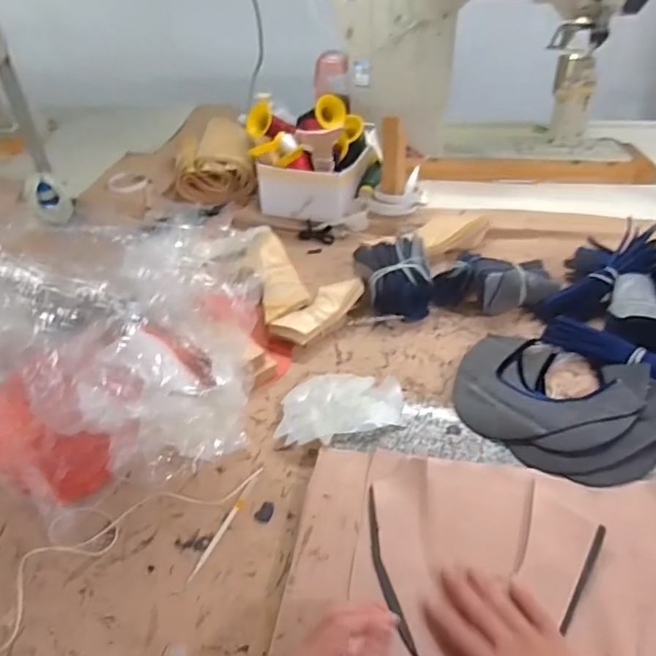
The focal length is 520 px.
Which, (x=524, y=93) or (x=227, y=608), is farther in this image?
(x=524, y=93)

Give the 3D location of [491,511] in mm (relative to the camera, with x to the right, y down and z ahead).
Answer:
(157, 176, 505)

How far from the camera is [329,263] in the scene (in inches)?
34.69

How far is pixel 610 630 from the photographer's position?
427 mm

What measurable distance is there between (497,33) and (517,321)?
4.083ft

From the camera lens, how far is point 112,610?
48.2 centimetres

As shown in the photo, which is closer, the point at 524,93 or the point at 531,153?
the point at 531,153

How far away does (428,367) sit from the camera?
2.263 feet

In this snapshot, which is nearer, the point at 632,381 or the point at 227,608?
the point at 227,608

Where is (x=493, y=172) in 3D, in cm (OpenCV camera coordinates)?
(32.5, -30.6, 103.2)

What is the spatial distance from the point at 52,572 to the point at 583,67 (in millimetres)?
1148

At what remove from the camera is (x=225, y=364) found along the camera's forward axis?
23.69 inches

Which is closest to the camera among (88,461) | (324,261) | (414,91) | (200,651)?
(200,651)

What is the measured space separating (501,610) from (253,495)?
0.263 metres

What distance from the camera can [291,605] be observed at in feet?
1.497

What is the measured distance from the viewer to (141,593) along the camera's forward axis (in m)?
0.491

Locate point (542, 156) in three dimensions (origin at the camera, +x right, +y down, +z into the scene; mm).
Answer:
(440, -352, 1077)

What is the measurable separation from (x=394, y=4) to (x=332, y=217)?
1.338 feet

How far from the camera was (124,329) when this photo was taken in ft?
1.797

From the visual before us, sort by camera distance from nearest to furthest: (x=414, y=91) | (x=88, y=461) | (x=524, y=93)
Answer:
(x=88, y=461) → (x=414, y=91) → (x=524, y=93)

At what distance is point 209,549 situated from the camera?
517mm

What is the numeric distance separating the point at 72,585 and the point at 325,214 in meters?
0.656

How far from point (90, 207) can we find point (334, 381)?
0.658m
